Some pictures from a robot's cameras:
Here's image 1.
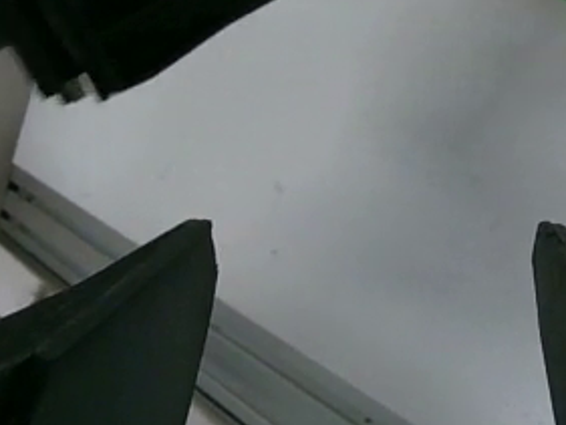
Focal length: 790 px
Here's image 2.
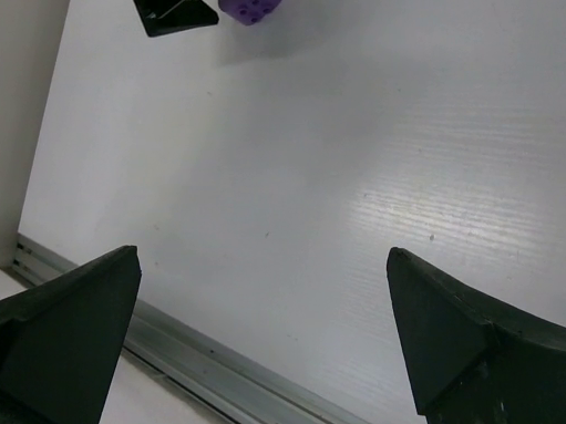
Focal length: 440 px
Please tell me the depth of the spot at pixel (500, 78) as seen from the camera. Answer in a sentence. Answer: Measured from the camera, the spot at pixel (500, 78) is 27.8 cm away.
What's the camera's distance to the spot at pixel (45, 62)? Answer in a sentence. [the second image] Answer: The range from the camera to the spot at pixel (45, 62) is 77.6 cm.
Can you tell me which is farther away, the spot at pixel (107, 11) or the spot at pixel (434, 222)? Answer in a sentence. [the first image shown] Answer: Of the spot at pixel (107, 11) and the spot at pixel (434, 222), the one farther from the camera is the spot at pixel (434, 222).
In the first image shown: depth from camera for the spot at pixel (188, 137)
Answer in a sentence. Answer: Seen from the camera, the spot at pixel (188, 137) lies at a depth of 58.1 cm.
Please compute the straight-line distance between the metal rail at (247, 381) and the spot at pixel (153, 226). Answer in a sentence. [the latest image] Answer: The actual distance between the metal rail at (247, 381) and the spot at pixel (153, 226) is close to 20.6 cm.
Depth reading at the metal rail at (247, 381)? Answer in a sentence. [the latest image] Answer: The estimated depth of the metal rail at (247, 381) from the camera is 38.6 cm.
